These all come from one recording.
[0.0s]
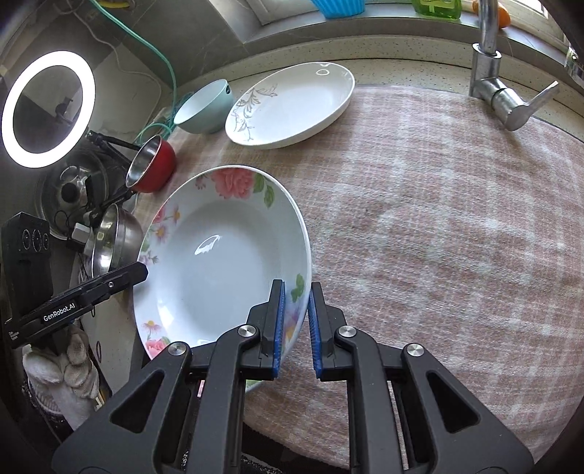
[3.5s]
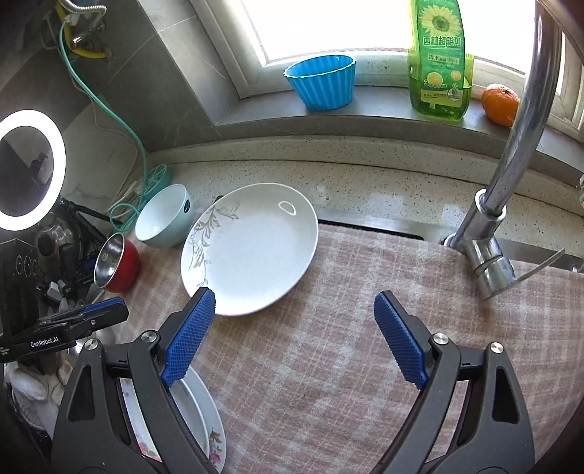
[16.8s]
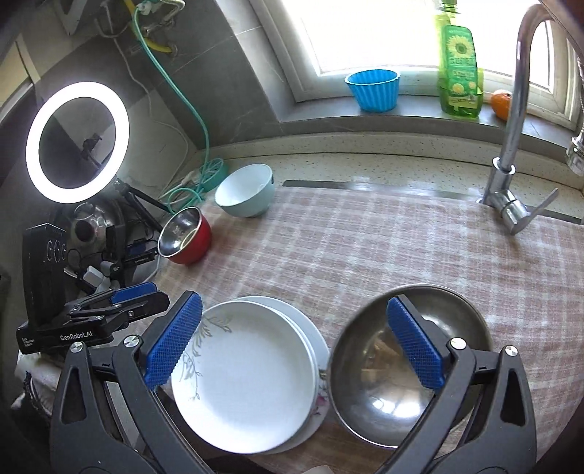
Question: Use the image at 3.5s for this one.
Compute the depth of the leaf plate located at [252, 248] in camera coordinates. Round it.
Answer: About 11 inches

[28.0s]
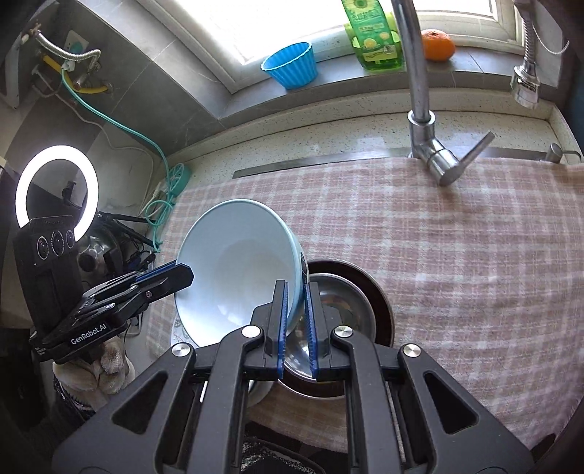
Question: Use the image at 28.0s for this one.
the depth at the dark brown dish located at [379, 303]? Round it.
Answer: About 7 inches

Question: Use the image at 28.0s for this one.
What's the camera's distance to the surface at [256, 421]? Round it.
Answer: About 10 inches

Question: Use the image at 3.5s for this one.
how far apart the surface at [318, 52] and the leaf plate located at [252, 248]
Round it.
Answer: About 15 inches

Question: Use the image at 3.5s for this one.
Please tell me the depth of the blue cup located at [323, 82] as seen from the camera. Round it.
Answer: About 10 inches

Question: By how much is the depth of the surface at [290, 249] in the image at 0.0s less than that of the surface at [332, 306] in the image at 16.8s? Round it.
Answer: 5 inches

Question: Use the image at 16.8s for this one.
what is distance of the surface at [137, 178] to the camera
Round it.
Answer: About 21 inches

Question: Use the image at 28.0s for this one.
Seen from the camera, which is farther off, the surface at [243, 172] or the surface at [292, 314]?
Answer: The surface at [243, 172]

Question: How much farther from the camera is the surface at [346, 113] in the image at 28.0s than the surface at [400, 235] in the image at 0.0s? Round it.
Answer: 9 inches

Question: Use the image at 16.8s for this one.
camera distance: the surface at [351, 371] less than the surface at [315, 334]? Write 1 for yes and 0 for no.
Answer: 1

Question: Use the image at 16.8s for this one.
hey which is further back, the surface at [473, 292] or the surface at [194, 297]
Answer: The surface at [473, 292]

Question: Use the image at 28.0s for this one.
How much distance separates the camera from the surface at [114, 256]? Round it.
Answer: About 18 inches

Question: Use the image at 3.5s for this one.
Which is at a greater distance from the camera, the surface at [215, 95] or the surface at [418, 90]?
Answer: The surface at [215, 95]

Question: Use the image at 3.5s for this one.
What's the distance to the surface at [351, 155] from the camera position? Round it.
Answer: About 13 inches

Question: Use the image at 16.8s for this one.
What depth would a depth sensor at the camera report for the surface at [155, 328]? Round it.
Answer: About 3 inches

